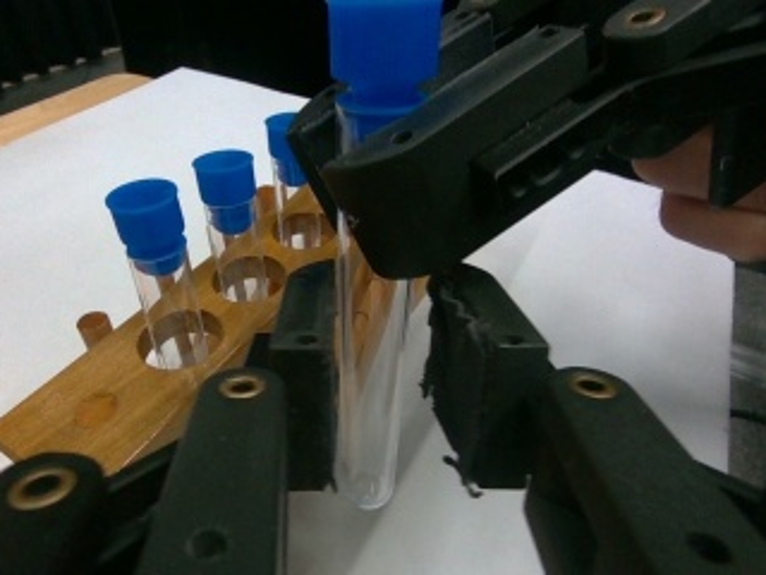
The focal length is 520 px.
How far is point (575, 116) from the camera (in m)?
0.078
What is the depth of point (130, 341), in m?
0.140
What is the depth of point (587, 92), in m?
0.081
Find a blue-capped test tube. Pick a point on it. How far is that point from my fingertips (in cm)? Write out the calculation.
Where the fingertips would meet: pixel (381, 323), depth ≈ 11.4 cm
Blue-capped test tube: pixel (142, 202), depth ≈ 11.8 cm
Ahead = object depth - fingertip depth = 11.8 - 11.4 = 0.4 cm
Right of the fingertips ≈ -5.4 cm
Down from the fingertips ≈ -2.7 cm
Straight-line distance = √(ahead² + right² + down²) = √(0.4² + (-5.4)² + (-2.7)²) = 6.1 cm
